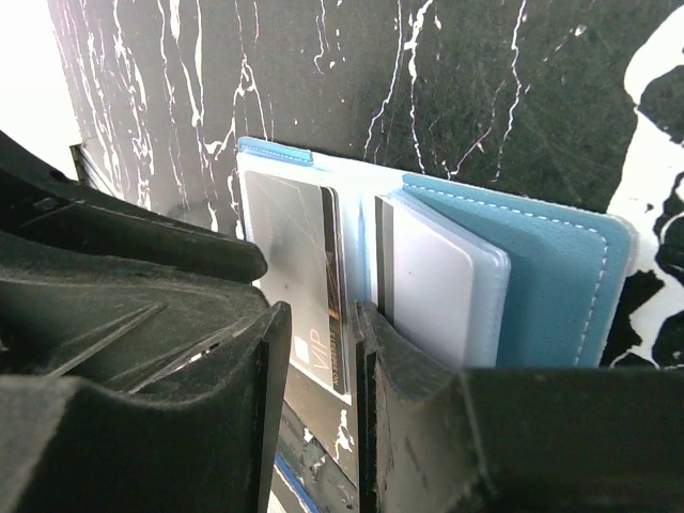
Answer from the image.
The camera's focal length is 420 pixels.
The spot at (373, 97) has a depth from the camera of 12.1 cm.
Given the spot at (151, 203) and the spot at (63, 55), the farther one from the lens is the spot at (63, 55).
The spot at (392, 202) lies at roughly 11.6 cm from the camera.
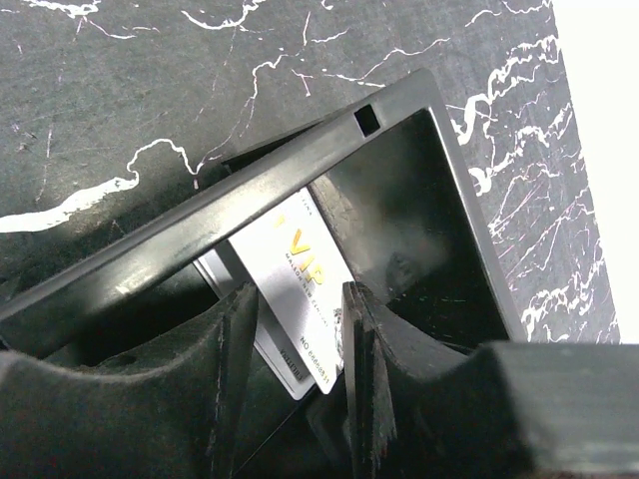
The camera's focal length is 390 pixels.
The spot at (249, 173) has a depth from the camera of 8.2 cm.
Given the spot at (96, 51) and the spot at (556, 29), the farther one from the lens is the spot at (556, 29).
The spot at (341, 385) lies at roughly 17.8 cm from the camera.
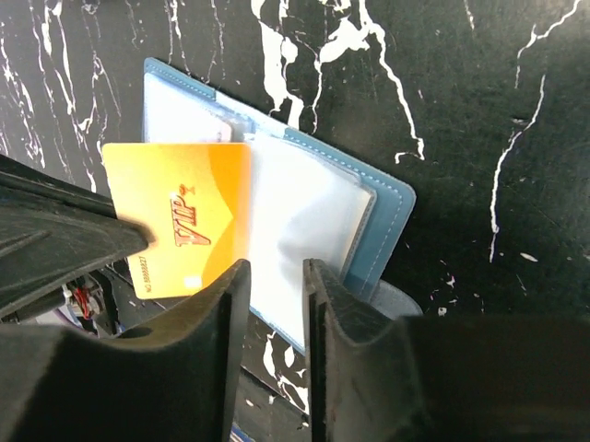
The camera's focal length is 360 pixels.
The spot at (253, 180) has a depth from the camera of 15.8 cm.
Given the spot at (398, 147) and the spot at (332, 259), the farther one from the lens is the spot at (332, 259).
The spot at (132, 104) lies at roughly 21.5 cm from the camera.
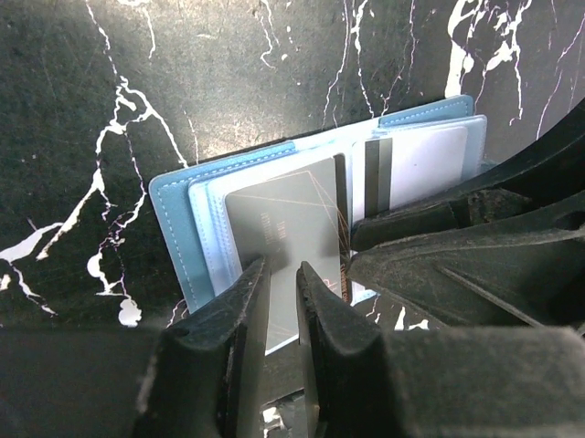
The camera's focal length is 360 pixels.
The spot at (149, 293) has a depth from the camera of 14.4 cm.
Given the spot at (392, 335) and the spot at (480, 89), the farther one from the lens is the spot at (480, 89).
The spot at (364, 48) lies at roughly 14.3 cm from the camera.
